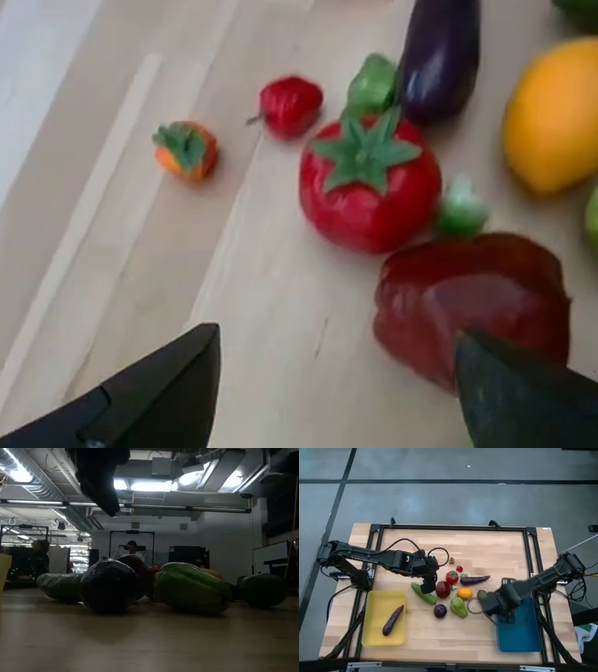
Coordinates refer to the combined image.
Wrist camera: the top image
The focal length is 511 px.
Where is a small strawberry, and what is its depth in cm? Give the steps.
Pixel: (290, 104)
Opposite edges: (268, 126), (313, 81)
Span in pixels = √((313 − 268)² + (126 − 81)²) = 64 px
True span ≈ 3.7 cm
Depth = focal length × true span / span in pixels = 511 × 3.7 / 64 = 29.5 cm
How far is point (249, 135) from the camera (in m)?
0.308
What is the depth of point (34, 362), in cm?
29.5
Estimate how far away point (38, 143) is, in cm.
32.6
